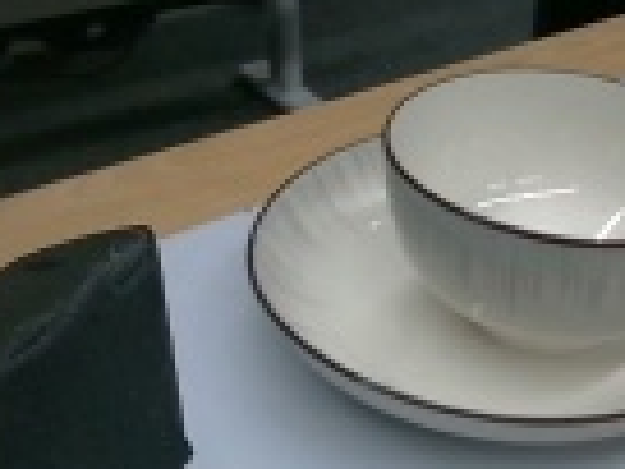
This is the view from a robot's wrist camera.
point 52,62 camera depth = 2.301 m
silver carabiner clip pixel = no silver carabiner clip visible
